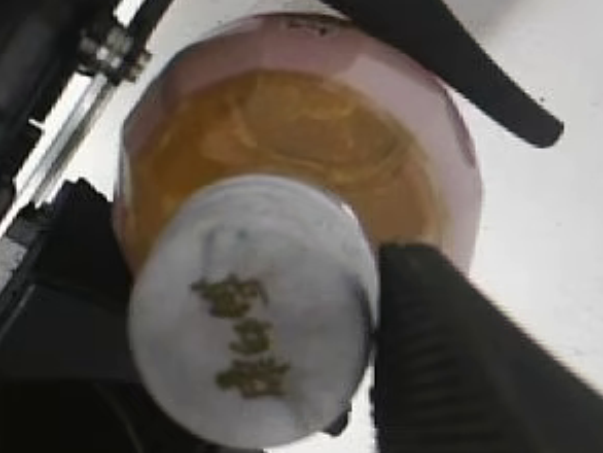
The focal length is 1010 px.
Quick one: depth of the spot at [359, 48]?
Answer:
0.171 m
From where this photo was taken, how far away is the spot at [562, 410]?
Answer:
0.087 m
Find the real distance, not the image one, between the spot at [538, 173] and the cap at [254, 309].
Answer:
0.228 m
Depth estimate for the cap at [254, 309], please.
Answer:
0.122 m
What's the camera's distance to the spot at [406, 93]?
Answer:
0.171 m
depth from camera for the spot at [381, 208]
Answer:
0.159 m
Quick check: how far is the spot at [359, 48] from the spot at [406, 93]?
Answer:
0.011 m
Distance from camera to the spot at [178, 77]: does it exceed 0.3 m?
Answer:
no
